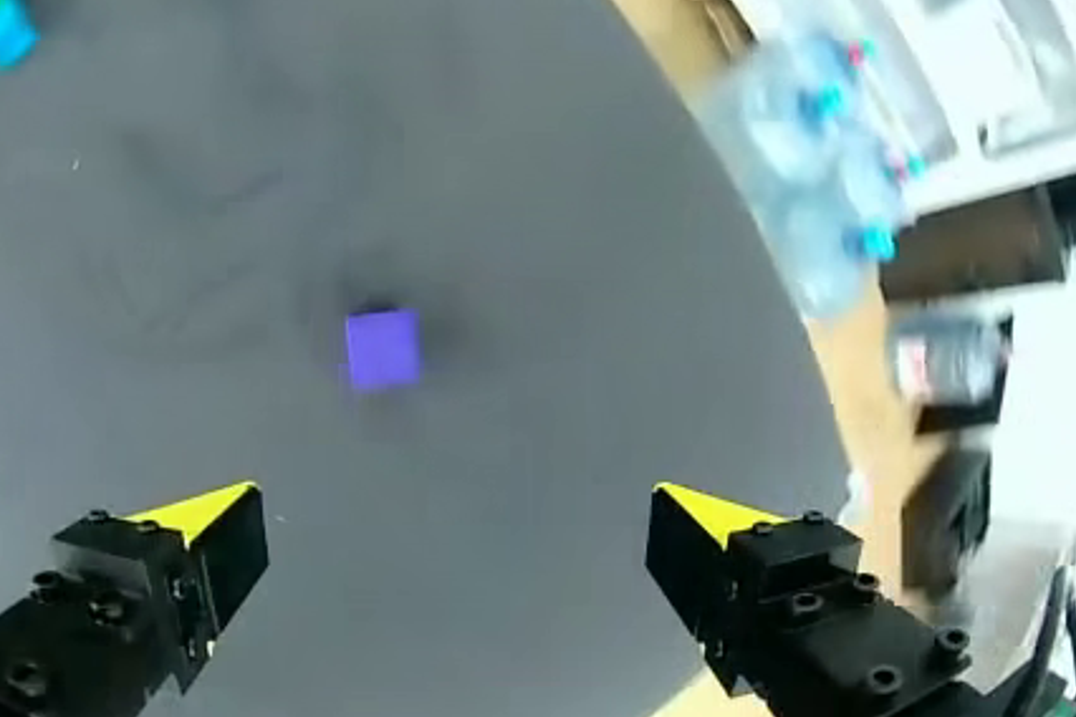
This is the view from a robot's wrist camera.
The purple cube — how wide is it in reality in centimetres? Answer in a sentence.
The physical width of the purple cube comes out to 3.1 centimeters.
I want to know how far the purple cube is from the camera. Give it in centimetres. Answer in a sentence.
The purple cube appears at a camera distance of 21.9 centimeters.
